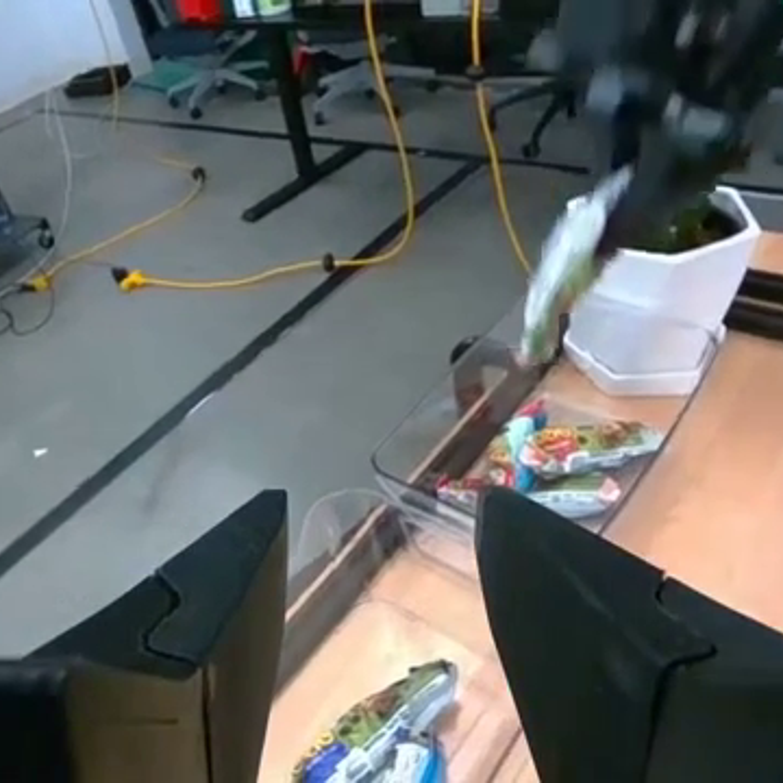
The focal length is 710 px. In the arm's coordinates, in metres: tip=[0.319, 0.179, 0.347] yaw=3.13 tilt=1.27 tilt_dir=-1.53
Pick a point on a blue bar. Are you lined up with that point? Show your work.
Blue bar: pixel (388, 718)
Where the gripper would land if lowered vertically: below the image
Gap right in the image ~ -0.018 m
Gap up in the image ~ 0.144 m
Image right, in the arm's axes = (cos(yaw), sin(yaw)) = (cos(3.13), sin(3.13)) = (-1.000, 0.012)
Image up, in the arm's axes = (-sin(yaw), cos(yaw)) = (-0.012, -1.000)
Move = gap right * image right + gap up * image up = -0.018 * (-1.000, 0.012) + 0.144 * (-0.012, -1.000) = (0.016, -0.144) m
Target = tip + move = (0.319, 0.179) + (0.016, -0.144) = (0.335, 0.035) m
Length of the move = sqrt(0.016**2 + (-0.144)**2) = 0.145 m
Lined up (within 0.02 m)? 0.145 >= 0.02, so no
